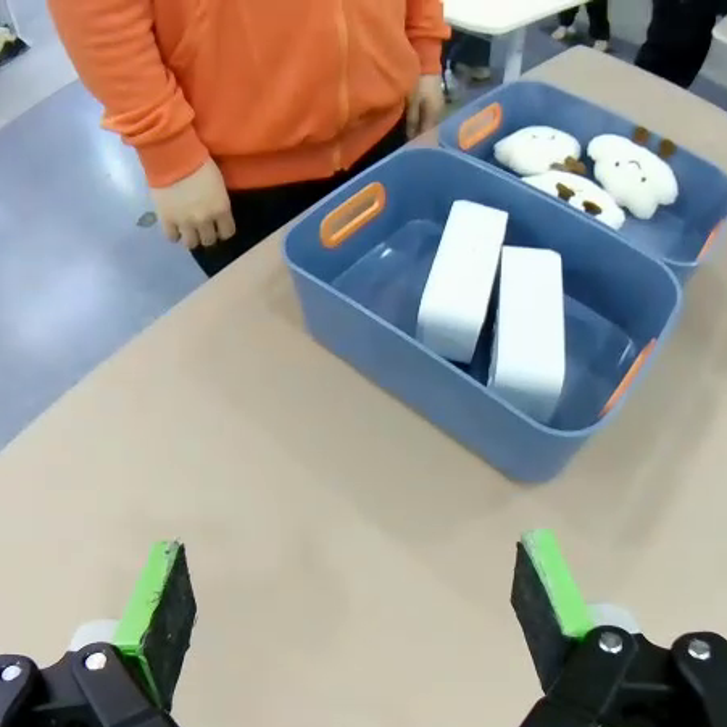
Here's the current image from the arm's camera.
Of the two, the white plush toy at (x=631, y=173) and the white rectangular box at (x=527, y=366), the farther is the white plush toy.
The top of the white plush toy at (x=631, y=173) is 8.2 centimetres above the table.
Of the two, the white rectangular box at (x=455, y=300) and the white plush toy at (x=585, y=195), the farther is the white plush toy.
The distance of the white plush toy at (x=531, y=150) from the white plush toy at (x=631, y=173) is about 10.8 centimetres.
